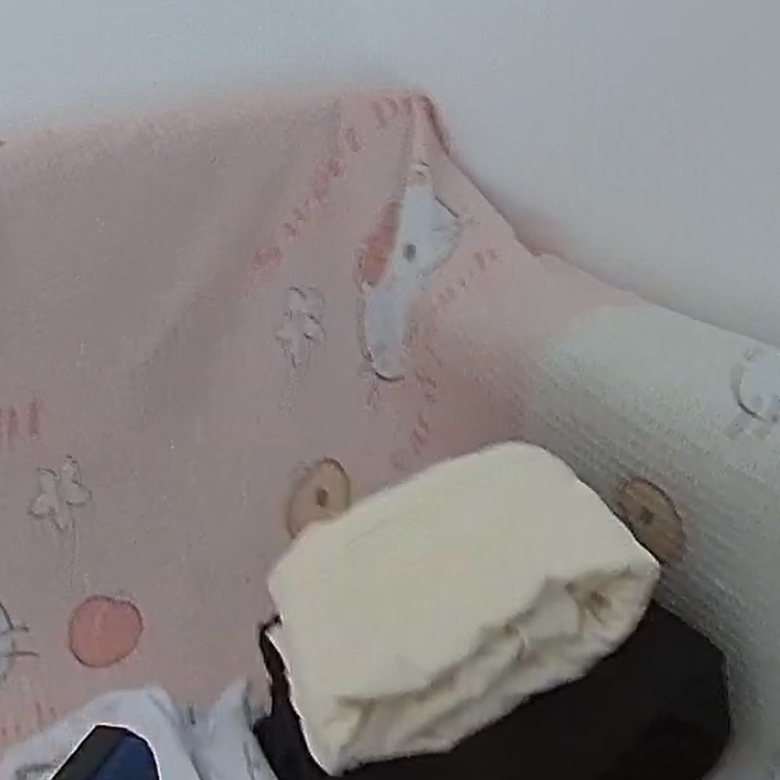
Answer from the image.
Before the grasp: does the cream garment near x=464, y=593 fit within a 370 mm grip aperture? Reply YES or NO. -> YES
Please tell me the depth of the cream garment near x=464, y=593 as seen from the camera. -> 41 cm
